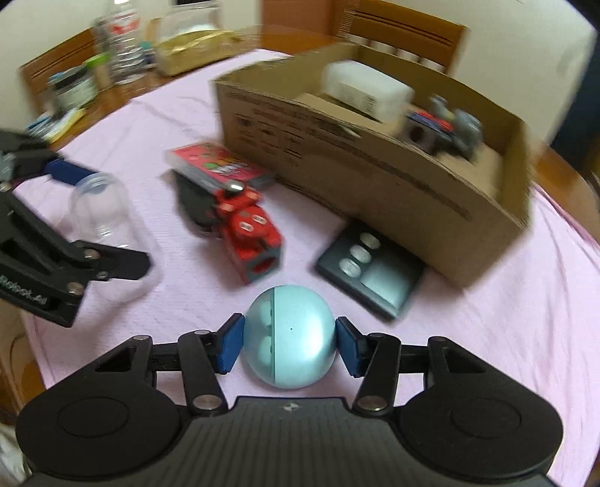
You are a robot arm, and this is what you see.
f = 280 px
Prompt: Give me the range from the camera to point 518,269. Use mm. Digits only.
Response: 187

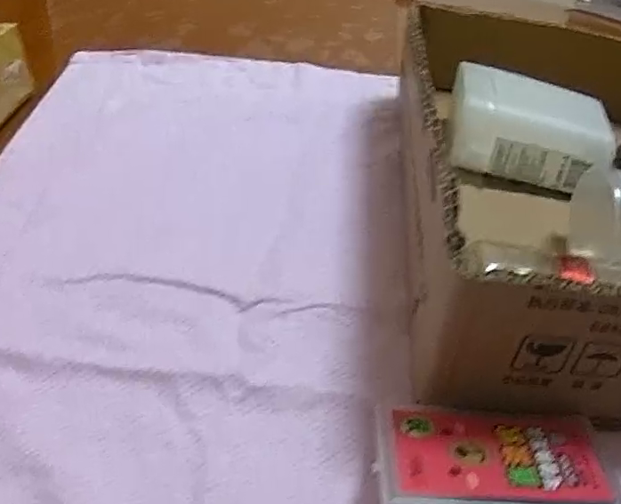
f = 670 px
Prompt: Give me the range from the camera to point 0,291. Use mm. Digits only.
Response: 278

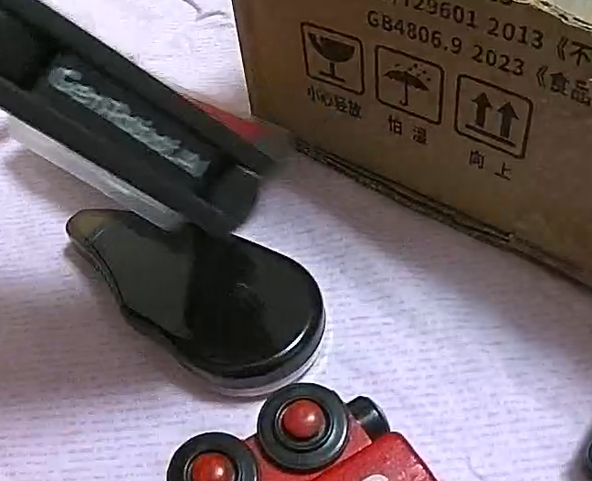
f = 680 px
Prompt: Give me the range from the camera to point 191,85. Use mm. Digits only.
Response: 250

